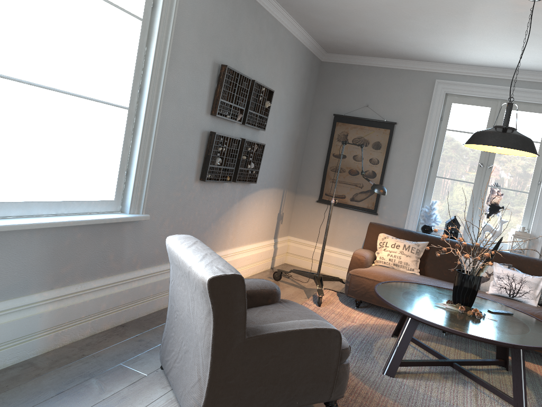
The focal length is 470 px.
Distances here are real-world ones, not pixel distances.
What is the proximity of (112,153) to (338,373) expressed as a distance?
201cm

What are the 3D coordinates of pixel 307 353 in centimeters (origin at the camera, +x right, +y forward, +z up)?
(18, 227, -74)

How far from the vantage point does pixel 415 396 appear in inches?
117

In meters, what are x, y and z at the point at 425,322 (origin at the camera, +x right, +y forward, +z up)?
(0.97, 2.97, -0.77)

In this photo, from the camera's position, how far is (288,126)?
17.8 ft

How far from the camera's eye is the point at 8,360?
2444 mm

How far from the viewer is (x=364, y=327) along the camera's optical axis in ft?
13.5

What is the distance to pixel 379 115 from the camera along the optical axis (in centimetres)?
569

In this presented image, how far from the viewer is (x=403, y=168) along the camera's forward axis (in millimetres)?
5632

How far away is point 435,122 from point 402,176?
73cm

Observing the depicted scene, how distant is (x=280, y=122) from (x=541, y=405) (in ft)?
11.4

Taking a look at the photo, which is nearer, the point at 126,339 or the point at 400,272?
the point at 126,339

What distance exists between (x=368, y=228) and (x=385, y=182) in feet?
2.62

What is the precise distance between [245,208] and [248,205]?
6 cm

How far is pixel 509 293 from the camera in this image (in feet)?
14.2

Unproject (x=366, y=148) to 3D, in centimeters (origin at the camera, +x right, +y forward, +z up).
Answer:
(117, 575, 63)

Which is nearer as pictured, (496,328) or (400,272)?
(496,328)

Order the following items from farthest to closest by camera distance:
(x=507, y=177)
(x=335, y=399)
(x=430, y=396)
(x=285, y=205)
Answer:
(x=285, y=205) → (x=507, y=177) → (x=430, y=396) → (x=335, y=399)

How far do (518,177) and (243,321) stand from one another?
4301 mm

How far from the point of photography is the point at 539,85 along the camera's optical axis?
5074mm

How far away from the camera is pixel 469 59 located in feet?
16.5

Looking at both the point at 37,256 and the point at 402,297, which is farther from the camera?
the point at 402,297

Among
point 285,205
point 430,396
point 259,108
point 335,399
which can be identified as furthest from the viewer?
point 285,205
